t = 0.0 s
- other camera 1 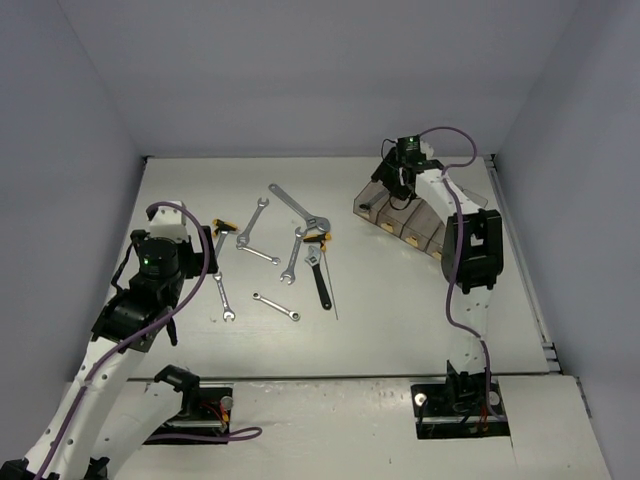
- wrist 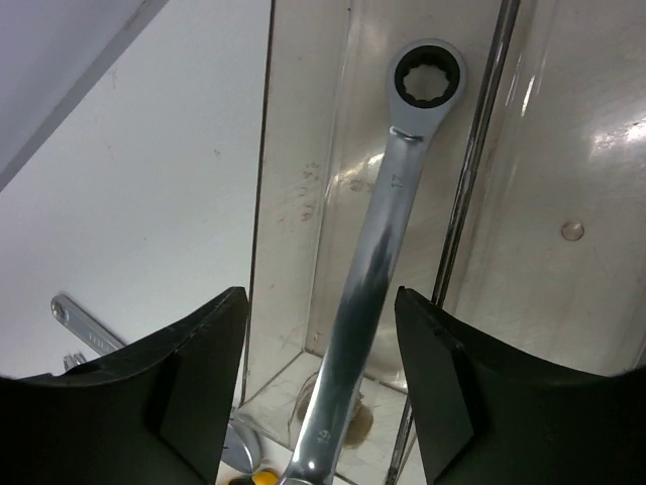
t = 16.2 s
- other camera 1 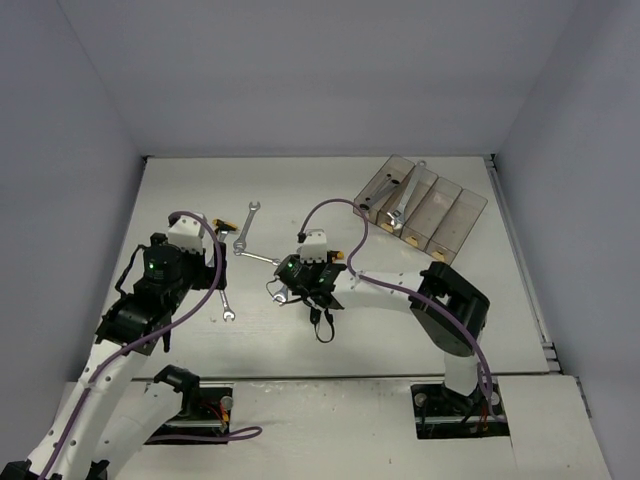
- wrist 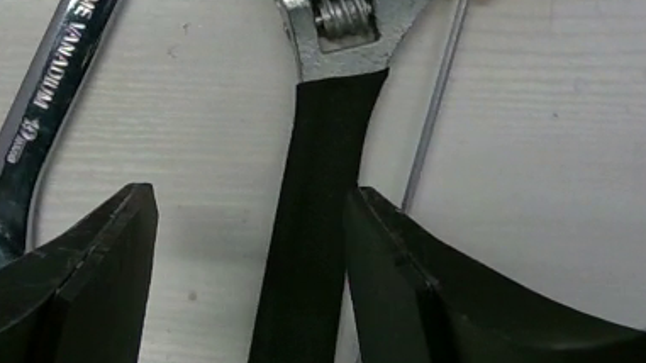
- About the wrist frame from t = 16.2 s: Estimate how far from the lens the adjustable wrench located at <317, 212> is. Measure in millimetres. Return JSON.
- {"estimate_mm": 177}
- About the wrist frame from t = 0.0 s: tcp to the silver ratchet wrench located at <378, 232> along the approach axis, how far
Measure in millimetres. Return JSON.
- {"estimate_mm": 29}
